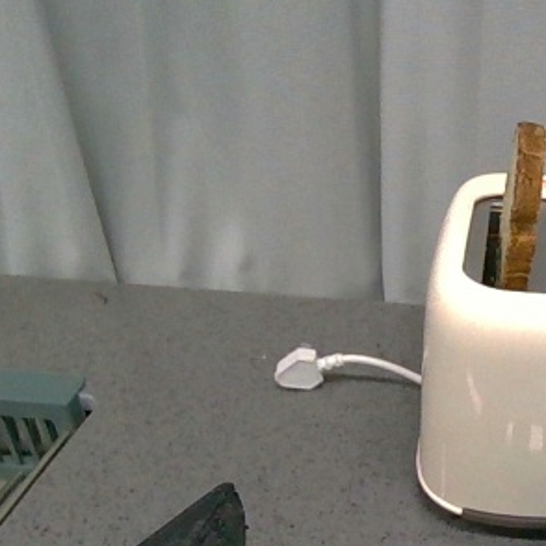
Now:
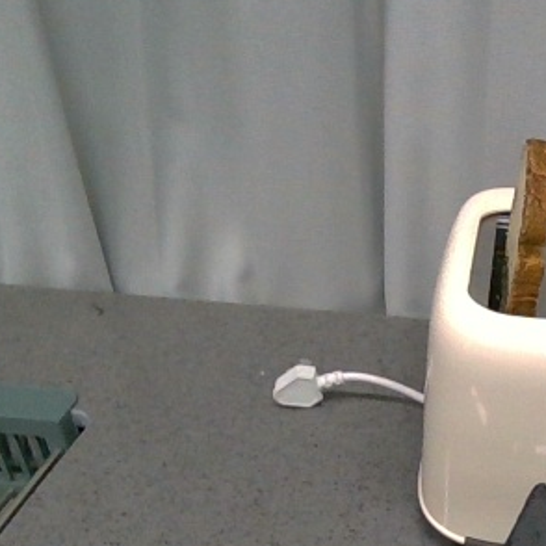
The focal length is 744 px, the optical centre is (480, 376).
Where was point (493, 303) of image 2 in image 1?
[486, 282]
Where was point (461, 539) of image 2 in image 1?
[458, 510]
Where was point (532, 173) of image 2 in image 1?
[522, 153]
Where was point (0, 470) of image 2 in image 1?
[10, 454]
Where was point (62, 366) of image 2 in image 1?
[68, 353]
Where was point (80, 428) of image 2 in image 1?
[88, 410]
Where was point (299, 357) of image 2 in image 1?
[300, 341]
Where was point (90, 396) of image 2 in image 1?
[96, 380]
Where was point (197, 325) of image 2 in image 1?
[200, 313]
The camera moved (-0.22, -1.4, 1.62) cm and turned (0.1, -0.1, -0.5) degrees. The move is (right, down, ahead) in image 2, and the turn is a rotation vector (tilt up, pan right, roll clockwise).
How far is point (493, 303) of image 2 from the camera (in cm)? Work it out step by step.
Match in image 1: (486, 282)
Lens distortion: small
With the camera's turn undone = (486, 282) rotated by (-0.1, 0.1, 0.5) degrees = (488, 283)
Shift in y = 283 - 303 = -20 px
Pixels from centre = 283 - 376 = -93 px
Depth = (focal length * move down - pixels from centre * move ahead) / shift = (744 * (-1.4) - (-93) * 1.62) / (-20) = (-1041.6 - (-150.66)) / (-20) = -890.94 / (-20) = 44.5 cm
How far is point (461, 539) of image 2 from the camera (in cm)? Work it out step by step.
Match in image 1: (458, 510)
Lens distortion: small
With the camera's turn undone = (458, 510) rotated by (-0.1, 0.1, 0.5) degrees = (458, 511)
Shift in y = 511 - 539 = -28 px
Pixels from centre = 511 - 376 = 135 px
Depth = (focal length * move down - pixels from centre * move ahead) / shift = (744 * (-1.4) - 135 * 1.62) / (-28) = (-1041.6 - 218.7) / (-28) = -1260.3 / (-28) = 45.0 cm
